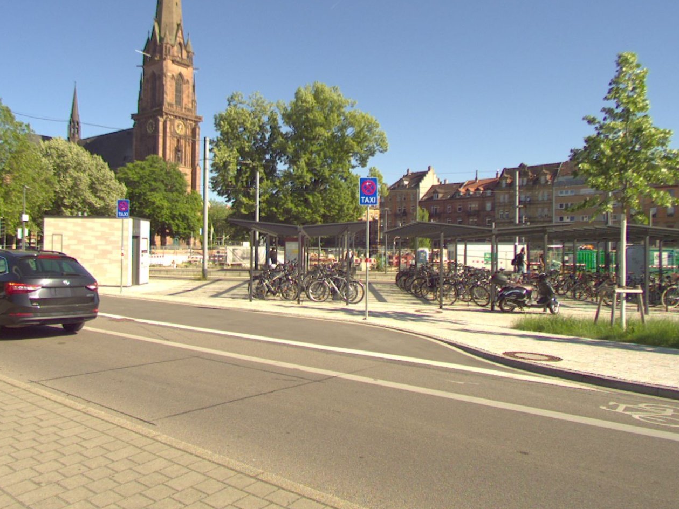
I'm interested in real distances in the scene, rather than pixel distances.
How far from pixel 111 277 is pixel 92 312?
13.3 meters

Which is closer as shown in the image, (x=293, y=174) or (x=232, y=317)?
(x=232, y=317)

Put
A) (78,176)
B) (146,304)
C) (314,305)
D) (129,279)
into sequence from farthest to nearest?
(78,176)
(129,279)
(314,305)
(146,304)

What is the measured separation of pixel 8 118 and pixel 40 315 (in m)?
64.7

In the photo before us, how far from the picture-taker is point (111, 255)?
2102 centimetres

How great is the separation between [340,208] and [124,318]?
46.7 m

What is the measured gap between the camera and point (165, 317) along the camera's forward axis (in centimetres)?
1252

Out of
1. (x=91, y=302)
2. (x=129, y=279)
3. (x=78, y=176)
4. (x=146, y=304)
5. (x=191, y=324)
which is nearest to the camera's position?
(x=91, y=302)

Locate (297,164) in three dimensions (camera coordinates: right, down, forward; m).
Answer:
(-4.61, -9.36, 57.57)

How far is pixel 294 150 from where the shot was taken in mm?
59161

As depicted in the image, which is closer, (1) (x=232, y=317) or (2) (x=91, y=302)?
(2) (x=91, y=302)

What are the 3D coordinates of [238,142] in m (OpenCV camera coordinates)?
(-12.12, -13.07, 62.90)

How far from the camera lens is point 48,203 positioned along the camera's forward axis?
70282 millimetres

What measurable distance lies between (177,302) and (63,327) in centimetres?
644

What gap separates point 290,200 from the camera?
193 feet

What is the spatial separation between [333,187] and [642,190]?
48.5 meters

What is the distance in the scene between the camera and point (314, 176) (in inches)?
2353

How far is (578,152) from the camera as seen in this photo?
12.8 meters

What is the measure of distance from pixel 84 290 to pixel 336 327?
5.02m

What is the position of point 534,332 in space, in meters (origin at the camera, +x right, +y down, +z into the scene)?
(4.10, 1.61, 12.29)

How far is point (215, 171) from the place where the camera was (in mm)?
62980

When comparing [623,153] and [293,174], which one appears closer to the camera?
[623,153]

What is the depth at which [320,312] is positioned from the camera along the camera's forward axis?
1447 centimetres
